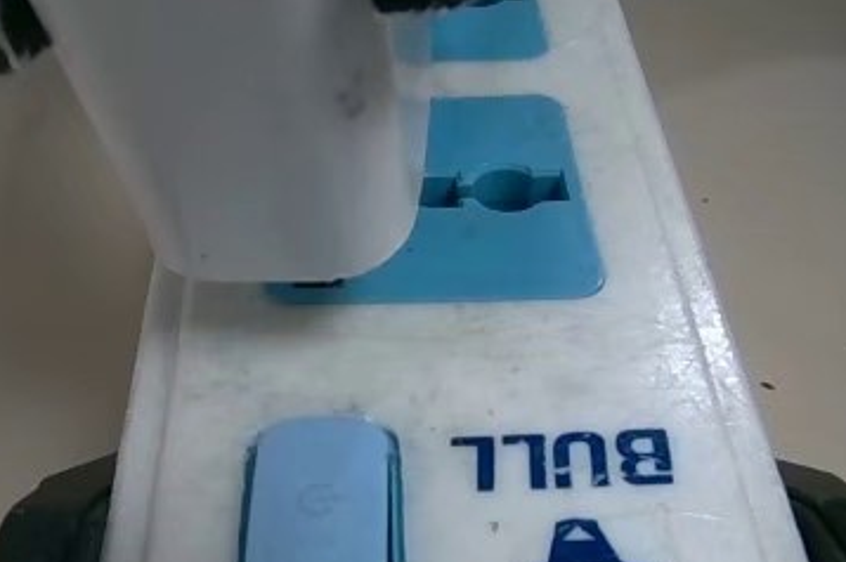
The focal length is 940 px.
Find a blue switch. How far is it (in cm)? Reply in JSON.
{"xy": [322, 530], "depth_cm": 7.2}
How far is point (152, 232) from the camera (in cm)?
8.1
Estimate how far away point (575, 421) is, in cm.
8.0
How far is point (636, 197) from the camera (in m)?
0.097
